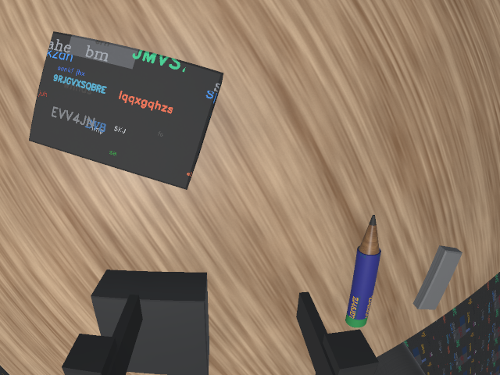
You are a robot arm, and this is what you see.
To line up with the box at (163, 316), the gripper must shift left.
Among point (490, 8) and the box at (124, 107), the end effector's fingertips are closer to the box at (124, 107).
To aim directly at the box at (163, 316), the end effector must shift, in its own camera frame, down.
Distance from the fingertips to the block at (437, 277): 189mm.
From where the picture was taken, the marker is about 202mm away.
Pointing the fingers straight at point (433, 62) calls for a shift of 150mm right and 130mm up.
